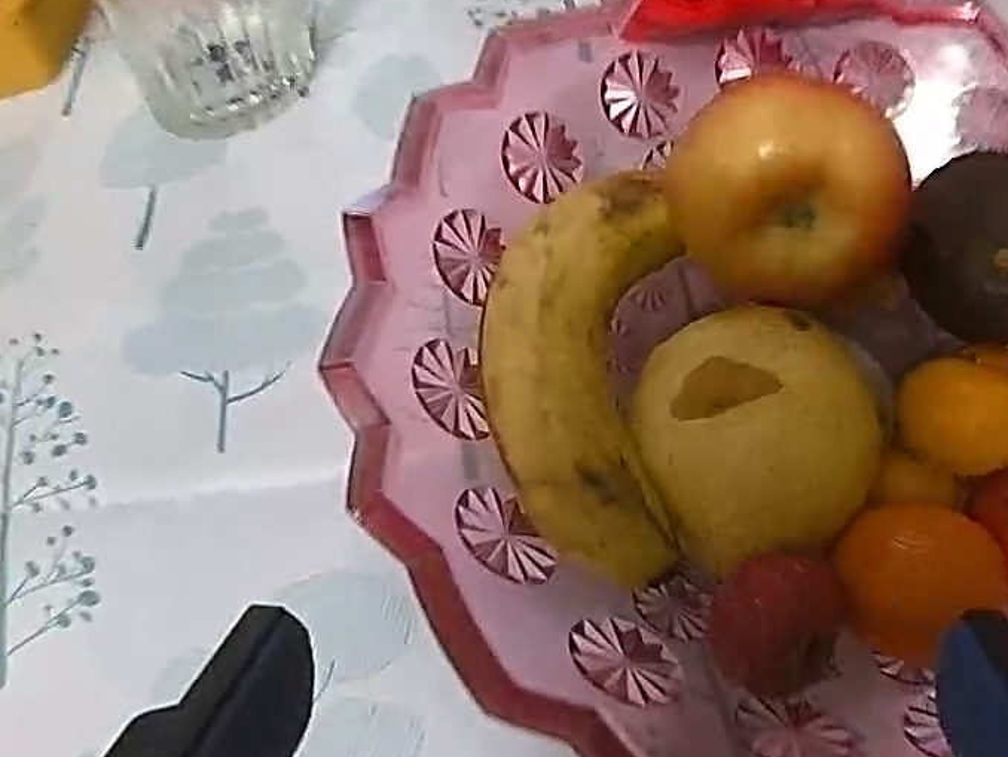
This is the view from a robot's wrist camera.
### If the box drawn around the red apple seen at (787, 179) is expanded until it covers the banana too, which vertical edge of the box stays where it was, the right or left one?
right

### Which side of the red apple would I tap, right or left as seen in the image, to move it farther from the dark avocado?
right

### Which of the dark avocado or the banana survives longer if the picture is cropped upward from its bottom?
the dark avocado

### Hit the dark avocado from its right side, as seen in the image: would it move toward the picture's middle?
yes

